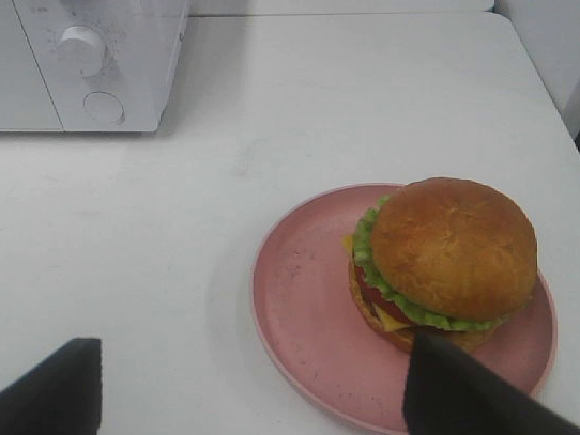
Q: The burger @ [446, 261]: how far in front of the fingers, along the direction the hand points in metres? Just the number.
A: 0.180
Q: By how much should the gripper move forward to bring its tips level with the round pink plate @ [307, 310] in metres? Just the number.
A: 0.252
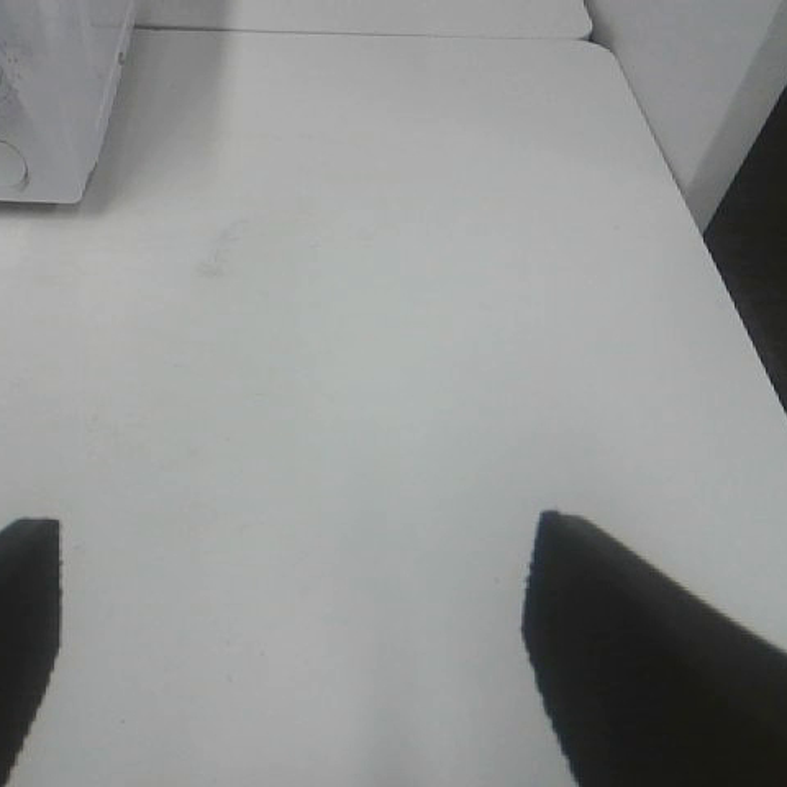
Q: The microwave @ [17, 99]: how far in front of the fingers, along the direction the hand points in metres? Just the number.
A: 0.379
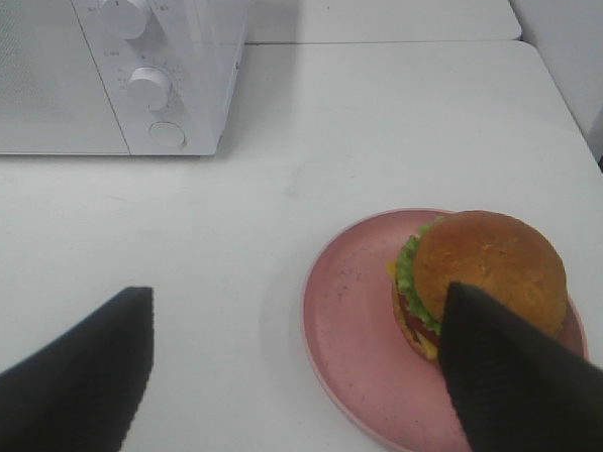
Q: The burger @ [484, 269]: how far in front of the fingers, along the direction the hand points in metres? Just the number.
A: 0.182
